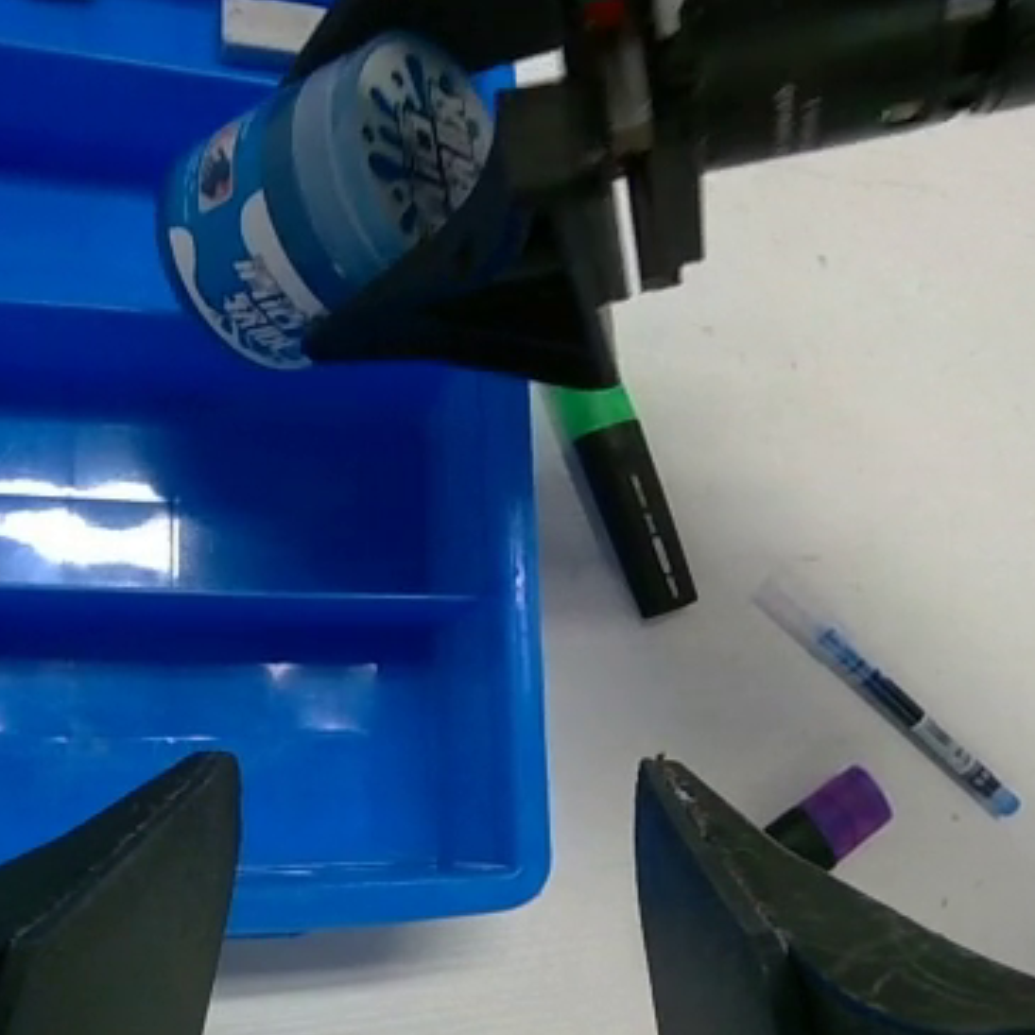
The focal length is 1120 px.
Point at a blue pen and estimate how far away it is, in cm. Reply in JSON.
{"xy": [823, 642], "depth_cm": 44.0}
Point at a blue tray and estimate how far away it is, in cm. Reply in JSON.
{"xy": [80, 551], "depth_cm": 36.2}
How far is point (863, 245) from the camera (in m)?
0.48
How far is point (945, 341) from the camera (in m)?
0.49
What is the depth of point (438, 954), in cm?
37.9
